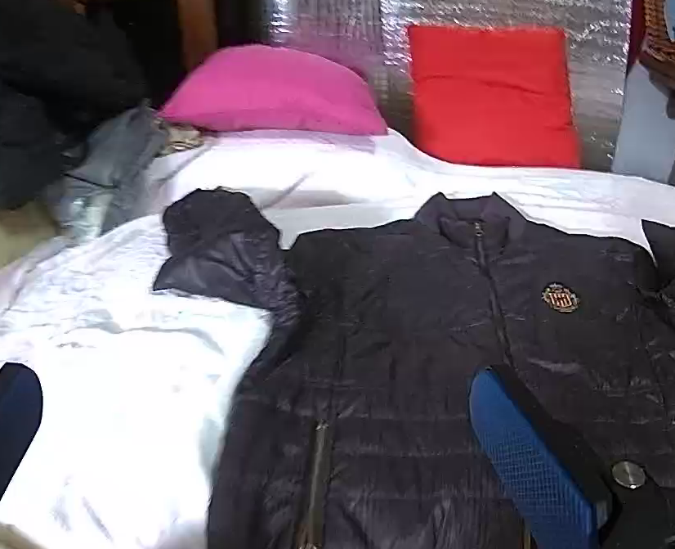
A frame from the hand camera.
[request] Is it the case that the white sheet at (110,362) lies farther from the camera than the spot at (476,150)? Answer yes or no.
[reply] No
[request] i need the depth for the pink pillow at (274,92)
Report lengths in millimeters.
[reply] 829 mm
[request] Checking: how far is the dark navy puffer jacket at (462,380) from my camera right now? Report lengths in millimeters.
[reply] 445 mm
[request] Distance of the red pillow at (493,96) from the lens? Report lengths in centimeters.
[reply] 106.1 cm
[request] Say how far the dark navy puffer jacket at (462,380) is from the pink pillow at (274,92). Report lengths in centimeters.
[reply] 60.6 cm
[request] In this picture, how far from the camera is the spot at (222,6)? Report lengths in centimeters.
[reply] 104.8 cm
